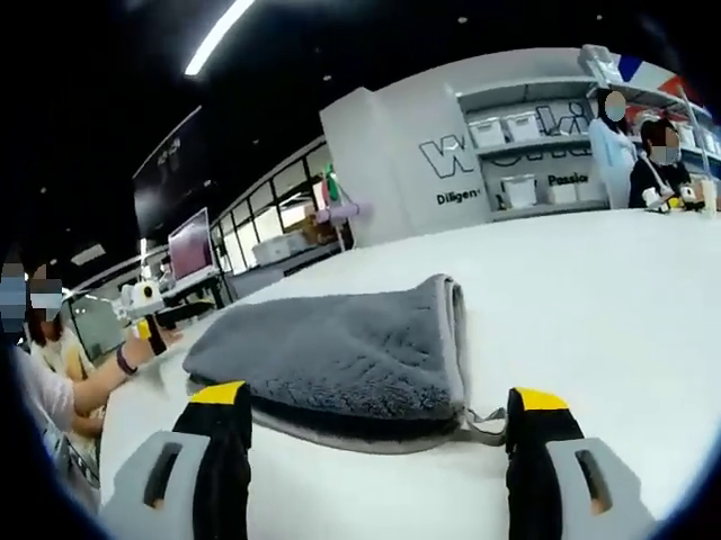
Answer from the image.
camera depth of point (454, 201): 2.5 m
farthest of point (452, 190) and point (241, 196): point (241, 196)
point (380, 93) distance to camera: 2.3 m
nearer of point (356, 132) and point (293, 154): point (356, 132)
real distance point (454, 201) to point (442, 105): 1.2 m
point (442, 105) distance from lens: 2.1 m
